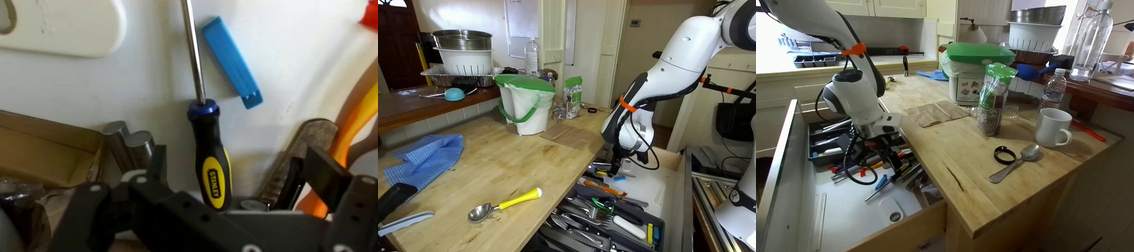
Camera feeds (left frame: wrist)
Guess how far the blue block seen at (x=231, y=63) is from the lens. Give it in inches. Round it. Close to 6 inches.
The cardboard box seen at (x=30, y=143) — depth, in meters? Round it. It's 0.20 meters away.
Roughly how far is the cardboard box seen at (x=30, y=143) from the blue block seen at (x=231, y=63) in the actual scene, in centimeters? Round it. About 16 centimeters.
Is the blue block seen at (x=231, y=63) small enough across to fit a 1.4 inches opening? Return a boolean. True
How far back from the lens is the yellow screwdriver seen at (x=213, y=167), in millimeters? 184 millimeters, roughly.
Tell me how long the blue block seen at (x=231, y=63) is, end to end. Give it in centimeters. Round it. close to 6 centimeters
